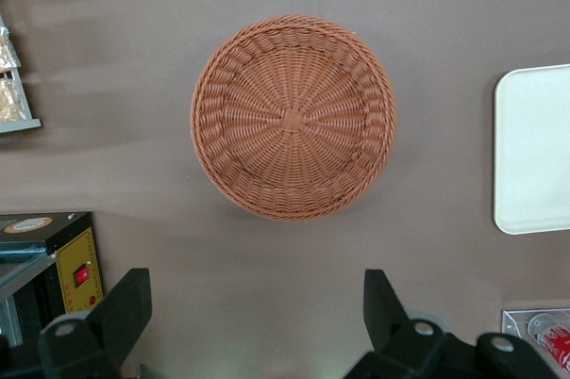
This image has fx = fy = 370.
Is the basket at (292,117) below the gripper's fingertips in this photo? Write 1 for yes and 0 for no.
0
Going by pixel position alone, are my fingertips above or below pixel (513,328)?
above
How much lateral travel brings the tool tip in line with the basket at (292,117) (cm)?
right 2.1 cm
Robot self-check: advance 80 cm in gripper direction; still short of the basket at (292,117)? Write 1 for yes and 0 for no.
0
